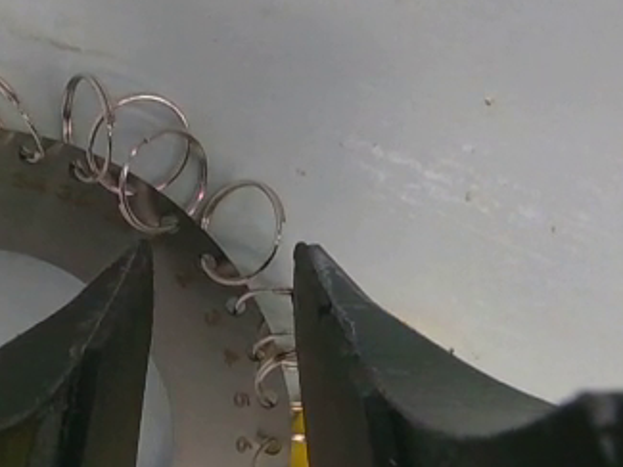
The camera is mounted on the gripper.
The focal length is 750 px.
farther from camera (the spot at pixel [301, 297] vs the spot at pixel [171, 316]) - the spot at pixel [171, 316]
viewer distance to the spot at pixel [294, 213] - 166 mm
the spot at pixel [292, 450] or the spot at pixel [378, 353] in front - the spot at pixel [378, 353]
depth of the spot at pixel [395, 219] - 168 mm
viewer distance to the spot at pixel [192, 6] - 153 mm
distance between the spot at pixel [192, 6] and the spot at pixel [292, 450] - 102 mm
